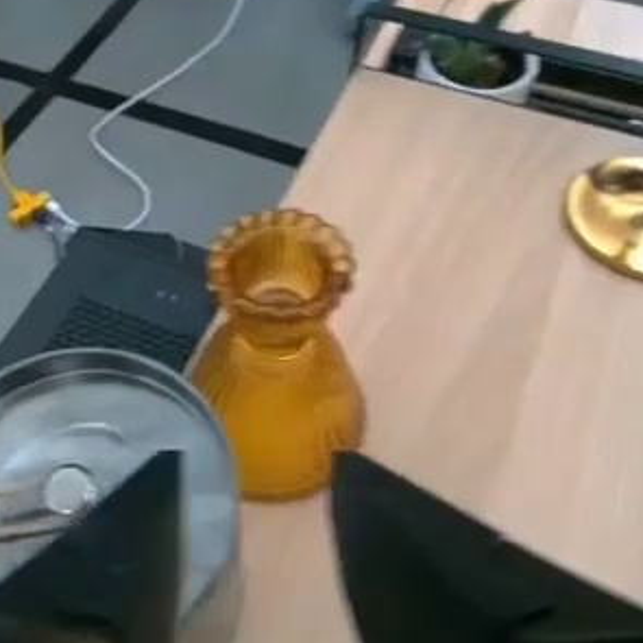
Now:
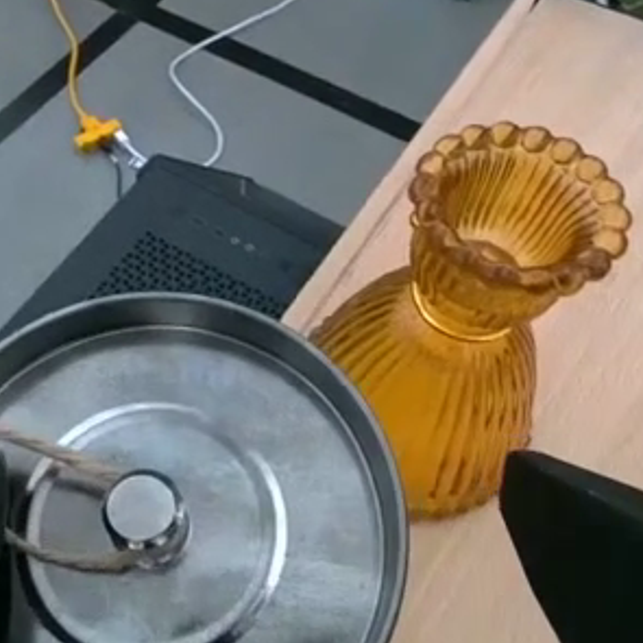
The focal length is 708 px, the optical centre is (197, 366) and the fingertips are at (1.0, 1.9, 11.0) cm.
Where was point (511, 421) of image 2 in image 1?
[338, 414]
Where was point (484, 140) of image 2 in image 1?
[257, 223]
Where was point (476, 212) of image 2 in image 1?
[264, 271]
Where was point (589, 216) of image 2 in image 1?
[330, 264]
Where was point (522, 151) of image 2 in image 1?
[284, 226]
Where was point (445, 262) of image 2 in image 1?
[240, 313]
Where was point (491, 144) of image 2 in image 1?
[263, 225]
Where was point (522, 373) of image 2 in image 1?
[335, 376]
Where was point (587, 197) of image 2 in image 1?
[327, 252]
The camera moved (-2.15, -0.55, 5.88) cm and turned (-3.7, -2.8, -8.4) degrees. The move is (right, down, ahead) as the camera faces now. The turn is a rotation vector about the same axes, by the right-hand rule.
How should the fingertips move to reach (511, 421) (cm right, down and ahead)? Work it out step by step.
Match in image 1: (338, 414)
Lens distortion: small
With the camera's turn undone = (338, 414) rotated by (3.7, 2.8, 8.4) degrees = (368, 391)
Parallax in x = 368 - 511 = -143 px
Pixels from centre = 368 - 197 = 171 px
Depth = (focal length × move right - pixels from centre × move ahead) / parallax = (708 × (-2.15) - 171 × 5.88) / (-143) = (-1522.2 - 1005.48) / (-143) = -2527.68 / (-143) = 17.7 cm
Right of the camera = (x - centre x) × depth / focal length = (511 - 197) × 17.7 / 708 = 7.9 cm
Down from the camera = (y - centre y) × depth / focal length = (421 - 366) × 17.7 / 708 = 1.4 cm
Offset = (right, down, depth) - fingertips = (7.9, 1.4, 17.7) - (1.0, 1.9, 11.0) = (6.9, -0.5, 6.7) cm
Between the fingers? no
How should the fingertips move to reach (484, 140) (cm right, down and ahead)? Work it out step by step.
Match in image 1: (257, 223)
Lens distortion: small
With the camera's turn undone = (257, 223) rotated by (3.7, 2.8, 8.4) degrees = (317, 187)
Parallax in x = 317 - 484 = -167 px
Pixels from centre = 317 - 197 = 120 px
Depth = (focal length × move right - pixels from centre × move ahead) / parallax = (708 × (-2.15) - 120 × 5.88) / (-167) = (-1522.2 - 705.6) / (-167) = -2227.8 / (-167) = 13.3 cm
Right of the camera = (x - centre x) × depth / focal length = (484 - 197) × 13.3 / 708 = 5.4 cm
Down from the camera = (y - centre y) × depth / focal length = (140 - 366) × 13.3 / 708 = -4.2 cm
Offset = (right, down, depth) - fingertips = (5.4, -4.2, 13.3) - (1.0, 1.9, 11.0) = (4.4, -6.1, 2.3) cm
Between the fingers? no
